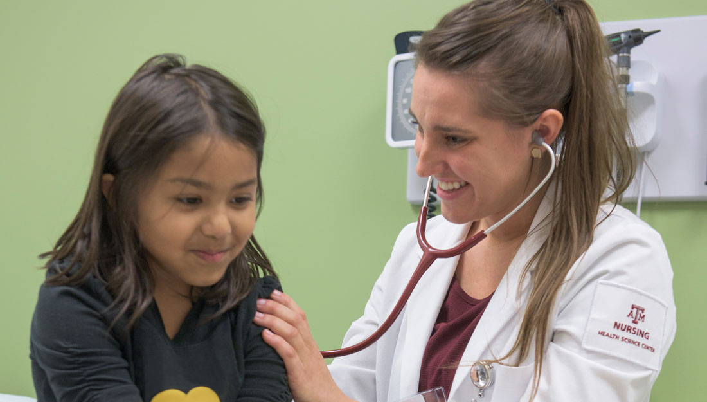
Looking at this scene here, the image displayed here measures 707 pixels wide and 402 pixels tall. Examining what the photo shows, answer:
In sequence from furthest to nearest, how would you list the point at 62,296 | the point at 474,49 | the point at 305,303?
1. the point at 305,303
2. the point at 474,49
3. the point at 62,296

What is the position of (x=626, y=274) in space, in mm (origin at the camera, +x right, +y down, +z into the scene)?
(425, 115, 1146)

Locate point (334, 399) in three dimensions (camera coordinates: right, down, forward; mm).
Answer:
(-29, 305, 1134)

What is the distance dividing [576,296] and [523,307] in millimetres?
99

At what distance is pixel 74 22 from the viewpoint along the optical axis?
7.35 ft

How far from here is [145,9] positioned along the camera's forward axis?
86.3 inches

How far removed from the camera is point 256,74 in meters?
2.07

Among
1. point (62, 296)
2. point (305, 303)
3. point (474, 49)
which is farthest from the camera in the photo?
point (305, 303)

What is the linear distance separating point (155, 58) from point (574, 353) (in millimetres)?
756

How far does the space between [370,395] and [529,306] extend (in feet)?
1.46

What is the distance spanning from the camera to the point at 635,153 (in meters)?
1.60

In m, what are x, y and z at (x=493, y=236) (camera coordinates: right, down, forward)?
(0.27, 0.07, 1.44)

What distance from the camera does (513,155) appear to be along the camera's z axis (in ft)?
4.01

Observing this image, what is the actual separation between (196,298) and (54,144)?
143cm

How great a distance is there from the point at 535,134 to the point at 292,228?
0.94 meters

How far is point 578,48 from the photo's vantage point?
122cm

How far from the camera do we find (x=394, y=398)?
1.36 m

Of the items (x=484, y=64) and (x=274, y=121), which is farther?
(x=274, y=121)

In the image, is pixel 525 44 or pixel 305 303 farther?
pixel 305 303

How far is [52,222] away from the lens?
7.31 ft

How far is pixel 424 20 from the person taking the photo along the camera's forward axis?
1.90 meters

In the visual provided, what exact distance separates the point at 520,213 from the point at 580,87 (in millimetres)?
261

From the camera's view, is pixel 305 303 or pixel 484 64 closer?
pixel 484 64
